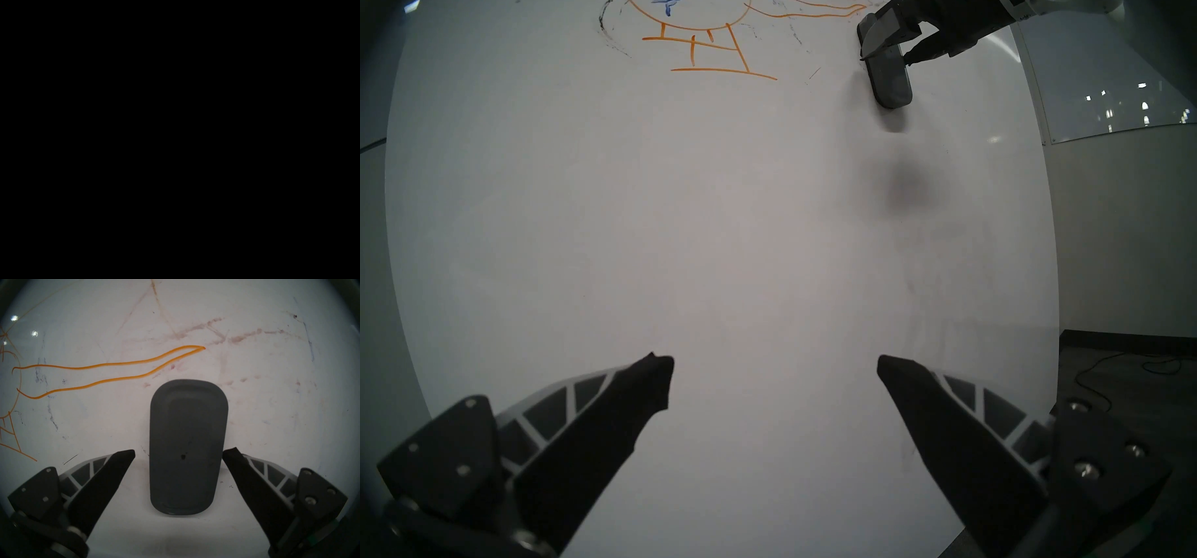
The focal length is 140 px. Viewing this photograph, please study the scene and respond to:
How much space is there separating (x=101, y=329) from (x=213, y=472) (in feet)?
0.50

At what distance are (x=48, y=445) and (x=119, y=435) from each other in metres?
0.09

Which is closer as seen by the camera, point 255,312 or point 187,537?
point 255,312

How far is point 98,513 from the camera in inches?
2.73

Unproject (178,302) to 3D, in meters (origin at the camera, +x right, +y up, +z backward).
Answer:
(0.000, 0.094, -0.102)

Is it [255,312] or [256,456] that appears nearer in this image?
[255,312]

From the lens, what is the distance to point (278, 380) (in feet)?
0.39

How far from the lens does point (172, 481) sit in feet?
0.36

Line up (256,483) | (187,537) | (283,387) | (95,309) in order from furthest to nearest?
(187,537)
(283,387)
(95,309)
(256,483)

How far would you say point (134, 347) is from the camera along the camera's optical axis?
4.30 inches

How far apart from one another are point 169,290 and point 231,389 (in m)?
0.10

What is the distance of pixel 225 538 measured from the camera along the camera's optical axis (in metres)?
0.17

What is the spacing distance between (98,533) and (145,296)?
28.4 centimetres

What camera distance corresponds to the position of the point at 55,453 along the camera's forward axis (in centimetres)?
12.8

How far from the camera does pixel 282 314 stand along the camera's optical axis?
10.4cm

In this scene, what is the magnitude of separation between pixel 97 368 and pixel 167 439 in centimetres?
8.6

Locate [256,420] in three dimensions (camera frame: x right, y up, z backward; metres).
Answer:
(0.076, -0.005, -0.127)

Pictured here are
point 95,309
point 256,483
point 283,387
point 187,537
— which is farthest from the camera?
point 187,537

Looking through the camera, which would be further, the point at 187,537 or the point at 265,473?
the point at 187,537

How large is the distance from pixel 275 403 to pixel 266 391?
1.6cm

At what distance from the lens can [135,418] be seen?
0.12 m

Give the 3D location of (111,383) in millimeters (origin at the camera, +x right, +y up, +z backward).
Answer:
(-57, 27, -115)

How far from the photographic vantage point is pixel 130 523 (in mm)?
150
